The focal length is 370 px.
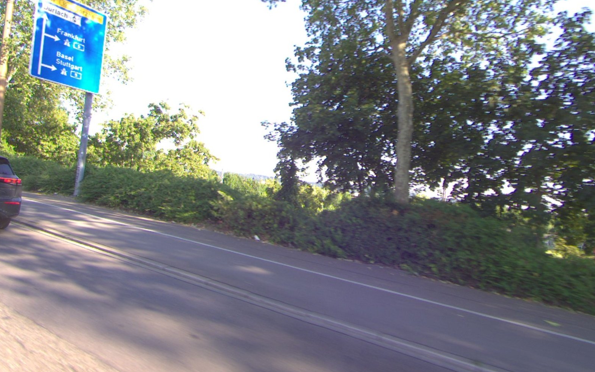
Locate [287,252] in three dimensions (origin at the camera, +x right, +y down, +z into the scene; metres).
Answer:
(-0.25, 1.61, 9.38)

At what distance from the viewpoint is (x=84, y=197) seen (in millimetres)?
15147

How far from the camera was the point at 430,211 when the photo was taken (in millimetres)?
8969

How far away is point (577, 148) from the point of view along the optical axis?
852 cm

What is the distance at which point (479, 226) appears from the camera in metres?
8.20

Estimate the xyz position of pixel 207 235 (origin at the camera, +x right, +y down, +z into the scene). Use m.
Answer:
(-2.61, 1.38, 10.90)

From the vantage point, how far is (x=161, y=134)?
2551 centimetres

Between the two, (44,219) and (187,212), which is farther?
(187,212)

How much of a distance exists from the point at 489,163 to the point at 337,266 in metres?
4.81

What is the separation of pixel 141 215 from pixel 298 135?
20.8 feet

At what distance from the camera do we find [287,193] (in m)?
18.2

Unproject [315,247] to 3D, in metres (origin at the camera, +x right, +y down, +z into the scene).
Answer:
(0.48, 1.55, 9.63)

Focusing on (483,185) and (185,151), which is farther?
(185,151)

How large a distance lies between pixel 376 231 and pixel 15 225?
7.56 metres

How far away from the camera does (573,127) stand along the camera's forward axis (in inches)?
313

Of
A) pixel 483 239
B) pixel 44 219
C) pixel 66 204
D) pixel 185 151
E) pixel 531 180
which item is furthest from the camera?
pixel 185 151

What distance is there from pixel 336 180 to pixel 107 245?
802 centimetres

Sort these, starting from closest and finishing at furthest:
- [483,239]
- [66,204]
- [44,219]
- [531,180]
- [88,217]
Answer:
[483,239] < [531,180] < [44,219] < [88,217] < [66,204]

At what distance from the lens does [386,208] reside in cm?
966

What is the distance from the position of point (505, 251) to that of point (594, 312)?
1719 millimetres

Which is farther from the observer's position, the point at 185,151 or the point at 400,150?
the point at 185,151

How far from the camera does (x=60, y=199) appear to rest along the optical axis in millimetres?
16467

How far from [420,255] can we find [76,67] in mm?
15453
